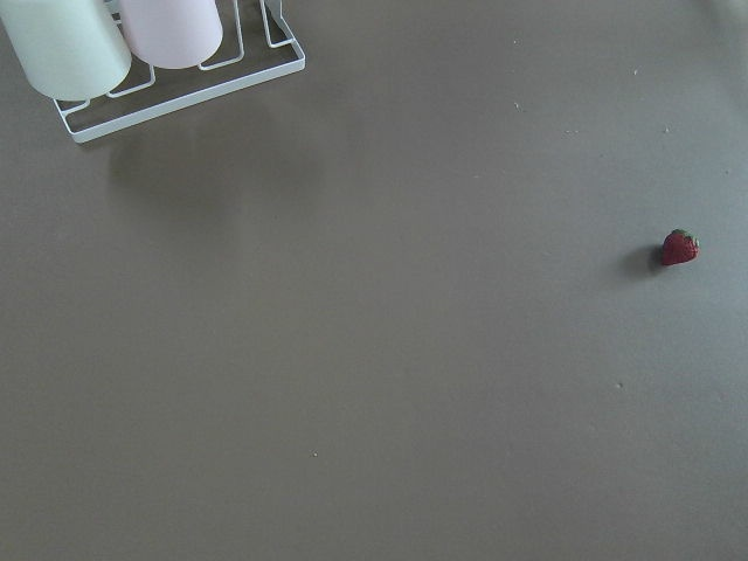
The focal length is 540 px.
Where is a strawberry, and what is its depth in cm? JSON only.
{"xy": [681, 246], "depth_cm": 52.2}
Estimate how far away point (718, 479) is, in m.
0.478
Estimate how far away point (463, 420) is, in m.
0.459
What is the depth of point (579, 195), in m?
0.556
